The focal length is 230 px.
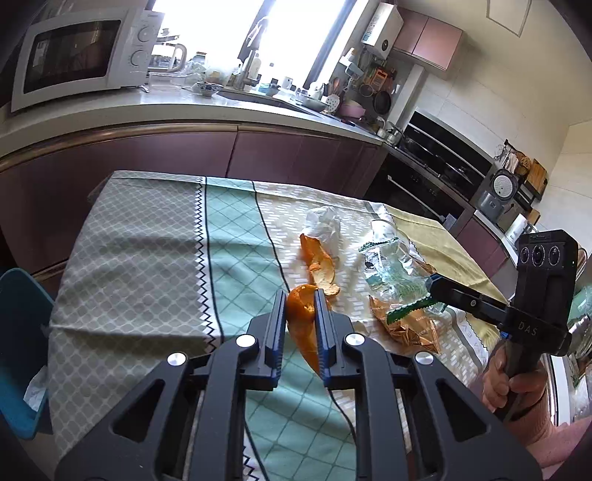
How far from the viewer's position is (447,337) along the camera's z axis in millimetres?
281

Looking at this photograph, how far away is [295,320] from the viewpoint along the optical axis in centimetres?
10.9

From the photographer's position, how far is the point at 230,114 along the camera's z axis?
53.0 centimetres

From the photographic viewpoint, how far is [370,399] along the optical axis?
0.051 metres

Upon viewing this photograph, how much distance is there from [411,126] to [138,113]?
2.140 metres

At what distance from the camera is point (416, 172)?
1.523 m

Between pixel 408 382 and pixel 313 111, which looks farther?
pixel 313 111

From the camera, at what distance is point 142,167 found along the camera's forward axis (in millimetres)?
426

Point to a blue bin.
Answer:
(17,352)

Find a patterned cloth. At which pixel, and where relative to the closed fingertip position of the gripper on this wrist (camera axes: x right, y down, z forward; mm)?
[147, 259], offset (-154, -14, 65)

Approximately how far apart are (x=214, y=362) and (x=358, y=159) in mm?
1579

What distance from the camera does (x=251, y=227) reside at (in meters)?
0.304

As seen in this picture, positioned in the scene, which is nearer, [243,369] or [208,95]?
[243,369]

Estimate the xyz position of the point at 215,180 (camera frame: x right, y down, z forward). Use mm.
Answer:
(-136, -97, 349)

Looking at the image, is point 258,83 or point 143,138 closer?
point 143,138

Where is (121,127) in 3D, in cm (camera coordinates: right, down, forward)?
(-36.9, -23.2, 32.4)

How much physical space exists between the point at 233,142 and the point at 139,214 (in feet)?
1.492

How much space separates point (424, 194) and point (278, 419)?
5.841ft

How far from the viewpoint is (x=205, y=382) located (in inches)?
2.39
